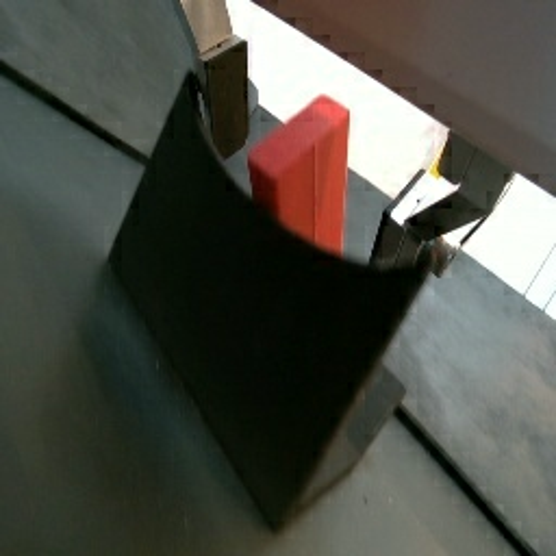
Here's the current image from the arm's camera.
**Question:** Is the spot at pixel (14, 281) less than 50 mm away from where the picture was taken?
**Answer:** no

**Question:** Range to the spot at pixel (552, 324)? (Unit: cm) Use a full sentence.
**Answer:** Relative to the camera, the spot at pixel (552, 324) sits at a depth of 35.1 cm.

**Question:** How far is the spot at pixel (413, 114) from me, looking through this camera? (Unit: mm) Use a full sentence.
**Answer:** From the viewpoint of this photo, the spot at pixel (413, 114) is 545 mm away.

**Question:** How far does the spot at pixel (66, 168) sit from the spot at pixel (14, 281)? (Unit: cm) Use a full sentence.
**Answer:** The segment joining the spot at pixel (14, 281) and the spot at pixel (66, 168) has a length of 12.7 cm.

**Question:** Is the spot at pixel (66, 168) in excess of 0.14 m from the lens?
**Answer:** yes

